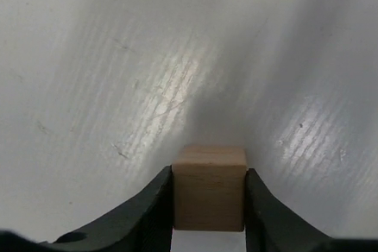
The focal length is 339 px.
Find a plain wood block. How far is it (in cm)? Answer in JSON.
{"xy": [209, 201], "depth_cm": 13.0}
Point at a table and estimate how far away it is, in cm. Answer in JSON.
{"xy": [79, 56], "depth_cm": 15.5}
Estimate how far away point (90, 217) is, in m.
0.171
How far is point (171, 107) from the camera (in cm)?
15.8
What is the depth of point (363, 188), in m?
0.162
